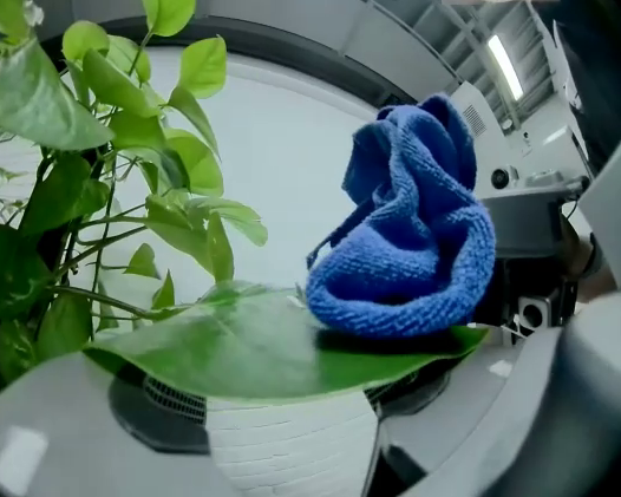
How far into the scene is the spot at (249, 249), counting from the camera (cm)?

55.2 centimeters

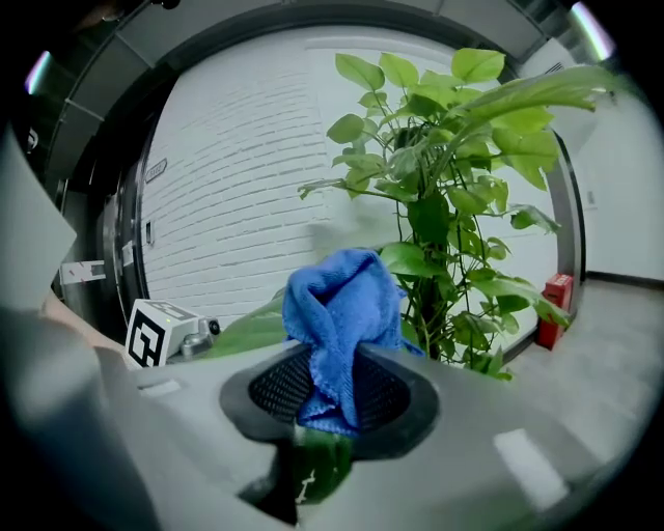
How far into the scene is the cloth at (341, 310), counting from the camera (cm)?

9.8 centimeters

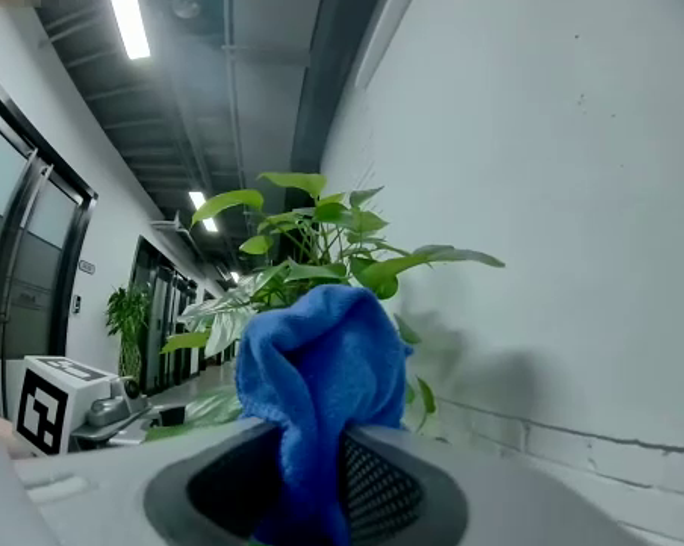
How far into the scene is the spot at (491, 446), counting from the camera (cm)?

35.5 centimeters

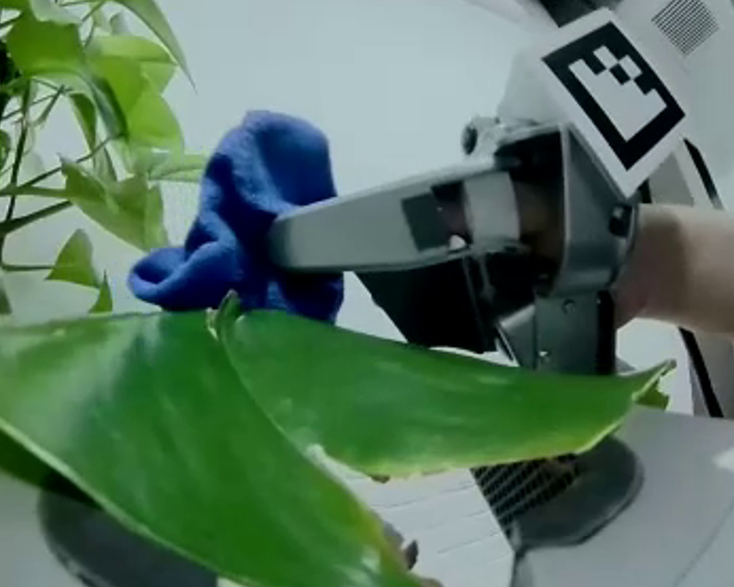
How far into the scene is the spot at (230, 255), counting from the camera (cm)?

12.7 centimeters

